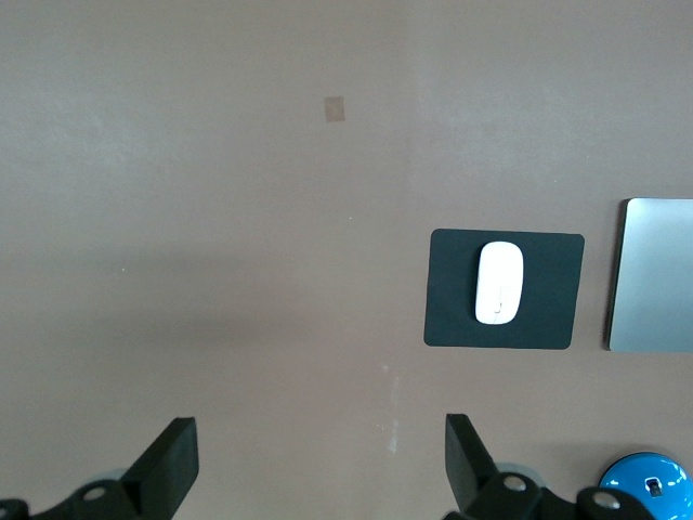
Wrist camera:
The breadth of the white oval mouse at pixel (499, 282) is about 6.1 cm.
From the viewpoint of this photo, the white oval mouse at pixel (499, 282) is 55.2 cm away.
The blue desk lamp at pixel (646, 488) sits 59.9 cm from the camera.
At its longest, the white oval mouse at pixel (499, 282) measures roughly 11.0 cm.
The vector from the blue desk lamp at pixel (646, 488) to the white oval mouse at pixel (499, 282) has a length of 37.9 cm.
